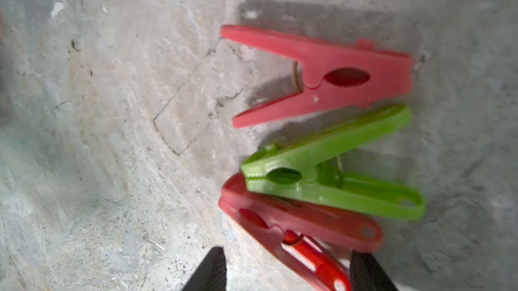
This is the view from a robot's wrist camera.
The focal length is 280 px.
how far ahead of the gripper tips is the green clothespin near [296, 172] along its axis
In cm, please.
1.0 cm

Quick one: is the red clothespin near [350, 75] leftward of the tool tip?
no

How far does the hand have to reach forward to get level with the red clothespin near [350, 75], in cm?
1.0 cm

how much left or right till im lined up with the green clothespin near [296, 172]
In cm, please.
right by 0.5 cm

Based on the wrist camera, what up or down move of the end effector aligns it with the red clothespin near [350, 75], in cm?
up by 6.1 cm

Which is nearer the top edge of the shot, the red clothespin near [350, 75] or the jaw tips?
the red clothespin near [350, 75]

